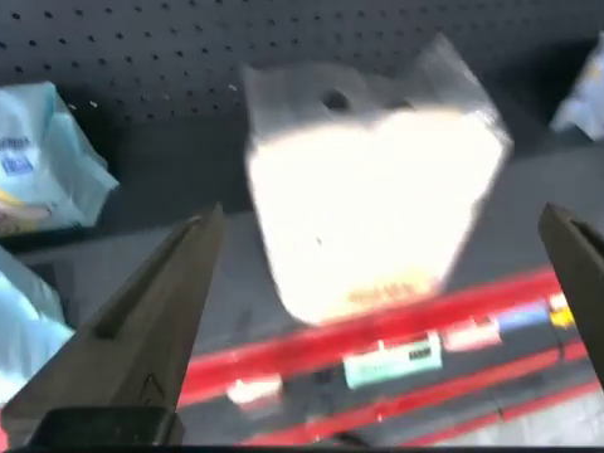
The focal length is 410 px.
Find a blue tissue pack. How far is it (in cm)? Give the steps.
Location: (33, 183)
Endpoints: (22, 86), (36, 231)
Size in pixels = sqrt((36 - 22)^2 + (231 - 86)^2) = 146 px
Real size ≈ 12.8 cm
Distance = focal length * real size / size in pixels = 410 * 12.8 / 146 = 35.9 cm
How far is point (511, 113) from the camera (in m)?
0.534
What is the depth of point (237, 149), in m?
0.468
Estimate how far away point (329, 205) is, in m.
0.239
